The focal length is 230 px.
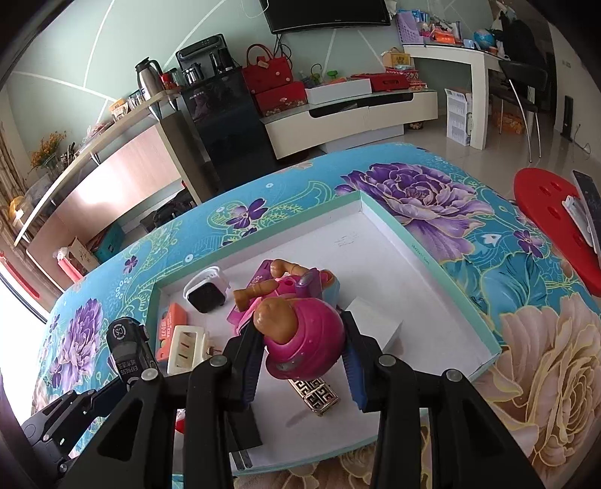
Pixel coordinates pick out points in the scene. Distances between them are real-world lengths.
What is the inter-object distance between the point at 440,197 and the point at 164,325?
1.220 ft

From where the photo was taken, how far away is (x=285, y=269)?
0.148 meters

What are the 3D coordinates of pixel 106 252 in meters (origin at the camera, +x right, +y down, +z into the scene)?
(-1.370, -0.042, 1.206)

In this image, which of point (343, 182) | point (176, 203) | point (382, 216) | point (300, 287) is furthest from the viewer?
point (176, 203)

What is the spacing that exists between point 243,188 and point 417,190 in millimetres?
286

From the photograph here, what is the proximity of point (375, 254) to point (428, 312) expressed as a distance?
0.083 meters

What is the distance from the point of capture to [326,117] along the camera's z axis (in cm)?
114.0

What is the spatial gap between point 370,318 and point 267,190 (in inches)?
10.86

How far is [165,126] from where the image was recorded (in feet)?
2.370

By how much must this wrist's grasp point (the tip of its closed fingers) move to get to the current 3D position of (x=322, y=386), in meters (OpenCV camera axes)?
(0.015, 0.054, 0.016)

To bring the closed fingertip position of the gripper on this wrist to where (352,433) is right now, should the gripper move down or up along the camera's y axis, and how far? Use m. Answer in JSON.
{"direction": "down", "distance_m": 0.089}

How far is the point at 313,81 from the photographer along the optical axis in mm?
1220

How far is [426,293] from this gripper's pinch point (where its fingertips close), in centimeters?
12.7

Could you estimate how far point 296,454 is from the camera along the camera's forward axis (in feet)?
0.412

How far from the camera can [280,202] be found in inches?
13.14

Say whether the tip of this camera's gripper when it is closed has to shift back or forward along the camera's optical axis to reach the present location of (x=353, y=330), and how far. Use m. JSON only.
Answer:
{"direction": "back", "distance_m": 0.033}

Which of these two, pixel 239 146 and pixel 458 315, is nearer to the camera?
pixel 458 315

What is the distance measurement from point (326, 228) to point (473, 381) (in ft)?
0.744

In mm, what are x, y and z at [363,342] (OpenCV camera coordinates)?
(26, 34, 88)

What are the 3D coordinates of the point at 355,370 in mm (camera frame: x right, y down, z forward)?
(21, 41, 76)

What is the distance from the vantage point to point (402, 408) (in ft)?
0.167

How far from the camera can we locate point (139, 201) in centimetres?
123.5

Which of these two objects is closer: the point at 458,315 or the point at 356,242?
the point at 458,315

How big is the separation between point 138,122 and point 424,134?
203.3 cm

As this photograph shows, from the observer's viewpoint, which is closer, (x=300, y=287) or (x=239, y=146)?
(x=300, y=287)

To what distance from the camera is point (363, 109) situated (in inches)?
45.25

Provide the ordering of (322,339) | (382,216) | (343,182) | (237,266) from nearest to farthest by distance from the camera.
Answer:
1. (322,339)
2. (382,216)
3. (237,266)
4. (343,182)
